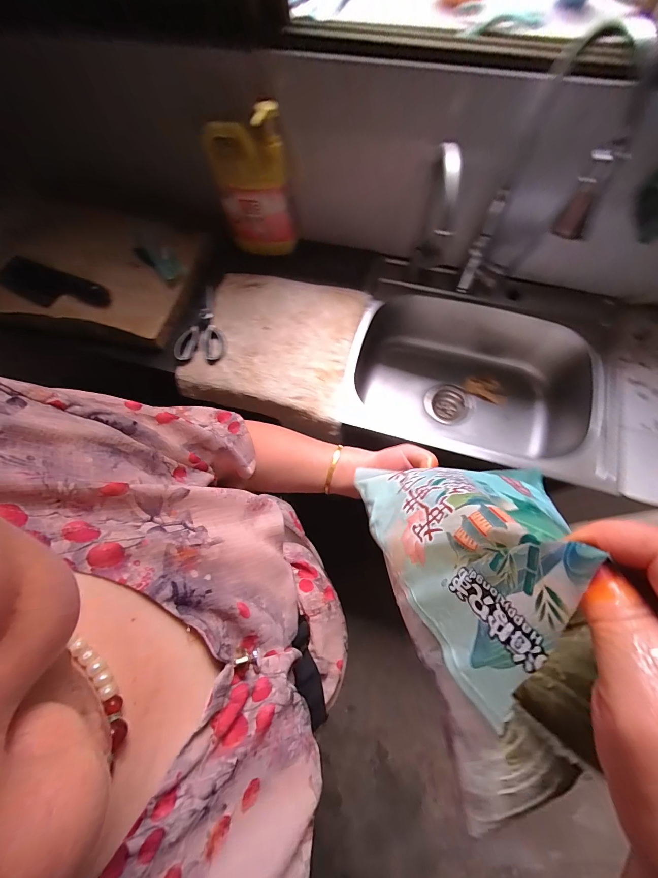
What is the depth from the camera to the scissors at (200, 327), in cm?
67.6
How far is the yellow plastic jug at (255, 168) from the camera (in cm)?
63.8
